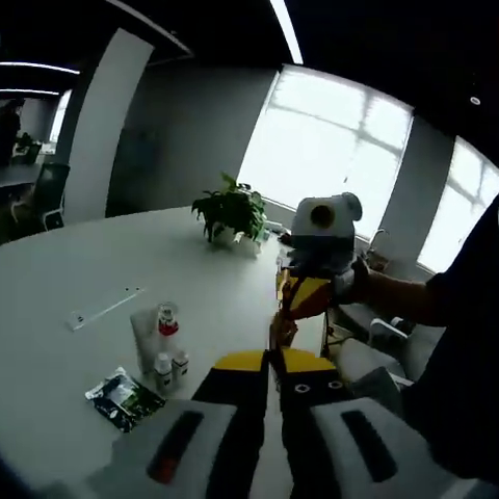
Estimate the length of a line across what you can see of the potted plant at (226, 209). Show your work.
Real size ≈ 36.4 cm
Endpoints: (209, 190), (254, 240)
Size in the image = sqrt((254 - 209)^2 + (240 - 190)^2) = 67 px
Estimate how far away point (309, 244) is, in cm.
26.2
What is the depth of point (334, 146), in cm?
226.0
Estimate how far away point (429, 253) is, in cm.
221.0
